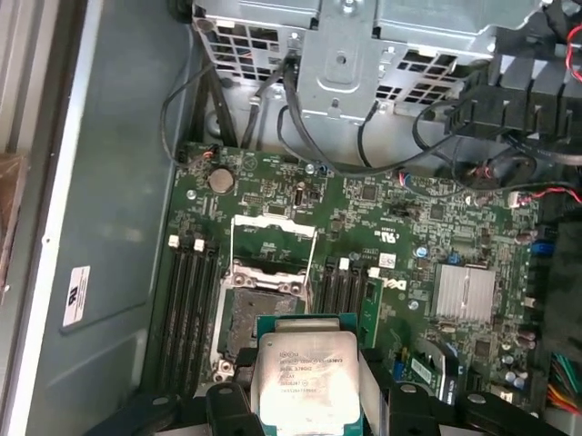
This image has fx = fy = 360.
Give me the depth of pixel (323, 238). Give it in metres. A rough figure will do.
Close to 0.30 metres.
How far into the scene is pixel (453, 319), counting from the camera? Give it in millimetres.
I'd estimate 293 millimetres.
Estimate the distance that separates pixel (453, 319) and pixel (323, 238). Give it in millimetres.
About 125 millimetres apart.
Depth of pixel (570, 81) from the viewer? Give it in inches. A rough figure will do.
Maybe 9 inches.
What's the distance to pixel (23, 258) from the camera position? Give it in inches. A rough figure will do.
6 inches or so.
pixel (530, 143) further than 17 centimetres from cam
yes
